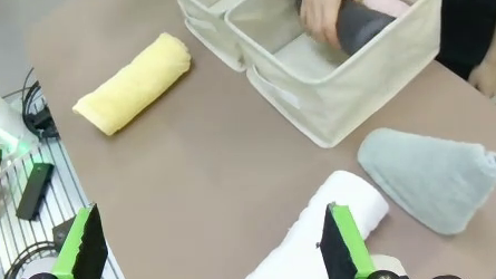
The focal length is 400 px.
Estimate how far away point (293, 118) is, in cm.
60.8
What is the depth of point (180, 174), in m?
0.639
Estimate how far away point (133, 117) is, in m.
0.746
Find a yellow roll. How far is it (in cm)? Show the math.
Pixel: (123, 96)
Edges: (91, 120), (185, 46)
Apparent size = √((185 − 91)² + (120 − 46)²) = 120 px
Actual size ≈ 21.5 cm
Depth = focal length × actual size / apparent size = 400 × 21.5 / 120 = 71.7 cm
